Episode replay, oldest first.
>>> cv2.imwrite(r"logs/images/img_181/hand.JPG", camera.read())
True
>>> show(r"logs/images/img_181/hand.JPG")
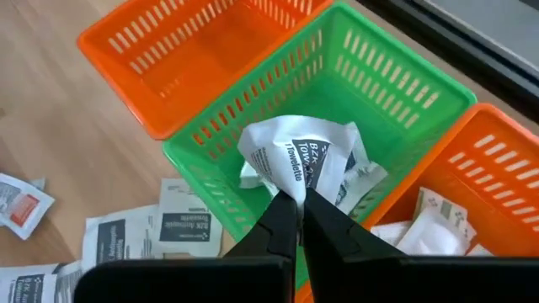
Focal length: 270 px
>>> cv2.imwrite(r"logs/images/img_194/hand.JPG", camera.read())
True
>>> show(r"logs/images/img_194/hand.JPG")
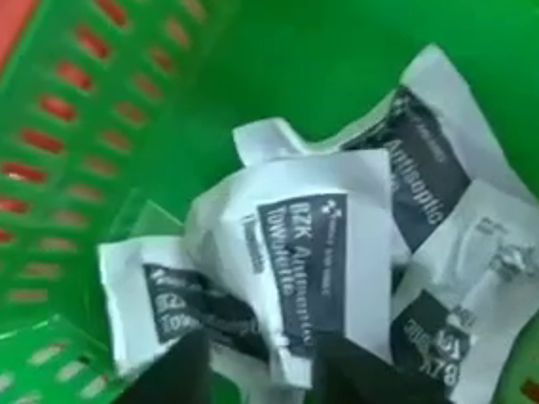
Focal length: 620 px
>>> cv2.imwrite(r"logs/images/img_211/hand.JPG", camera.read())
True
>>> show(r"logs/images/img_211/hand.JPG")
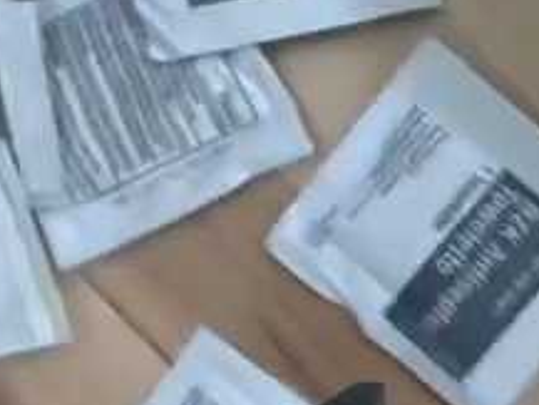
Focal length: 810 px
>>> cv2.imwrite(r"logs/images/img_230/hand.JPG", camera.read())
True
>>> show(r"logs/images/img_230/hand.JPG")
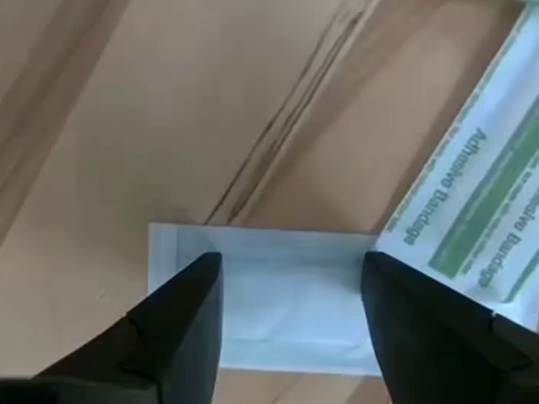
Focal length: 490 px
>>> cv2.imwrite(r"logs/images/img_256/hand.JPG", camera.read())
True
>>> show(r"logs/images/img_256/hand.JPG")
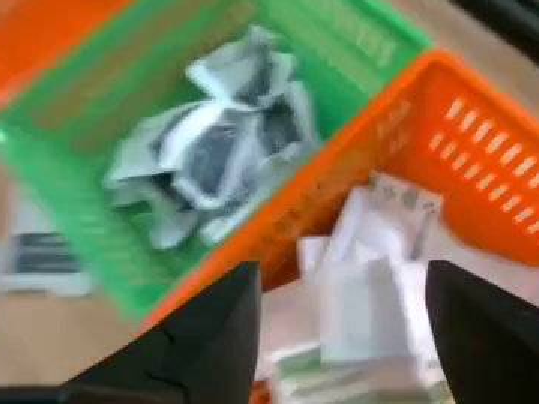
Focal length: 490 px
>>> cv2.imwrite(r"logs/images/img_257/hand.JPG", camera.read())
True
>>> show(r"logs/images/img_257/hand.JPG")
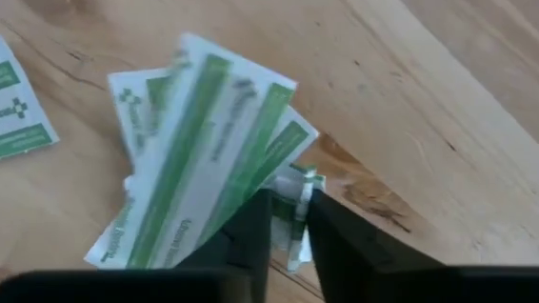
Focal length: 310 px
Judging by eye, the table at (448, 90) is 8.6 centimetres from the camera.
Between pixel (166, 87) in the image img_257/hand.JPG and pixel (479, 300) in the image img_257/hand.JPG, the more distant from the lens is pixel (166, 87) in the image img_257/hand.JPG.
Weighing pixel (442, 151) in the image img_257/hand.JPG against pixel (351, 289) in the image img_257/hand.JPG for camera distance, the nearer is pixel (351, 289) in the image img_257/hand.JPG.
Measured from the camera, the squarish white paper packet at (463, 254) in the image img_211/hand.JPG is 15.0 centimetres away.
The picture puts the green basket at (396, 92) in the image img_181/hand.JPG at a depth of 19.0 centimetres.
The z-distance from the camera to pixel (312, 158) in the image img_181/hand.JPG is 10.9 centimetres.
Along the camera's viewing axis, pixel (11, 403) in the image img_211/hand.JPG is 17.8 centimetres out.
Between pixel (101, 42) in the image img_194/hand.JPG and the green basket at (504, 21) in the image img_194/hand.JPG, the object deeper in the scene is the green basket at (504, 21) in the image img_194/hand.JPG.
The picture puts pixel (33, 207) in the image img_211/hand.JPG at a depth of 17.4 centimetres.
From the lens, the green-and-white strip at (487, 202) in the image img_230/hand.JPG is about 11.8 centimetres away.
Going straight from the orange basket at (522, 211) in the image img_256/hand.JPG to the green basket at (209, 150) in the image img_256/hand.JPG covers 13.9 centimetres.
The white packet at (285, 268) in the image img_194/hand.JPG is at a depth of 12.5 centimetres.
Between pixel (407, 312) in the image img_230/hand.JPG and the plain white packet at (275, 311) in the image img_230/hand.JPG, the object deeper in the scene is the plain white packet at (275, 311) in the image img_230/hand.JPG.
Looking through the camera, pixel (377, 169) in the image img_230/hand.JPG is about 11.8 centimetres away.
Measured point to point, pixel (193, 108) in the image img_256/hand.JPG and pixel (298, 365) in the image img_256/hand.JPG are 12.1 centimetres apart.
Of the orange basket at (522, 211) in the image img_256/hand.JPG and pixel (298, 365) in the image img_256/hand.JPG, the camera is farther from the orange basket at (522, 211) in the image img_256/hand.JPG.
